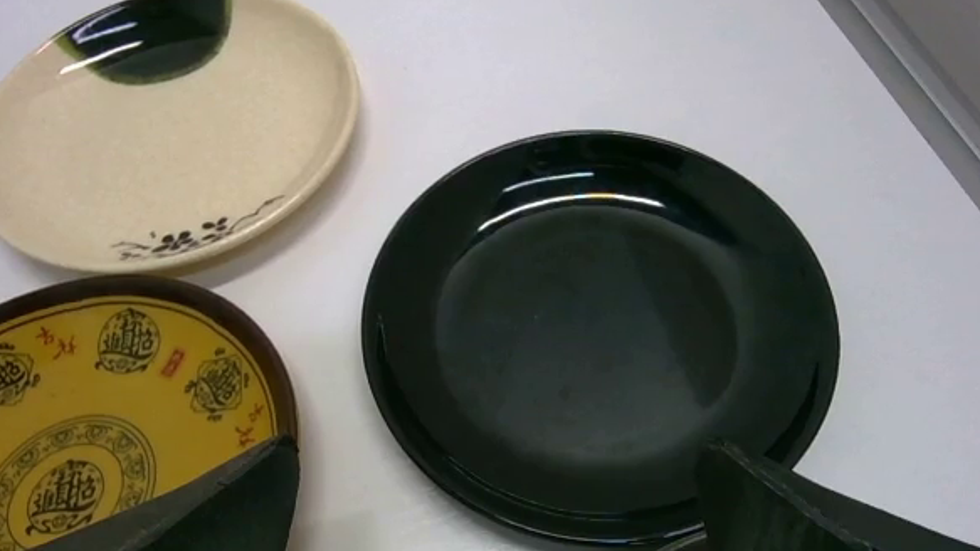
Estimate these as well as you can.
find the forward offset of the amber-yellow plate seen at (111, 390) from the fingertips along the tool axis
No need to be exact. roughly 6 cm
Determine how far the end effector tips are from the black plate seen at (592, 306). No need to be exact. roughly 10 cm
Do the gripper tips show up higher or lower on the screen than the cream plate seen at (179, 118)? lower
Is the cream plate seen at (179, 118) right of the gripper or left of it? left
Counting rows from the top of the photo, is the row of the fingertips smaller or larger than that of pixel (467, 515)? smaller
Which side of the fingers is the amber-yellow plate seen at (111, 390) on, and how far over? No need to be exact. 13 cm left
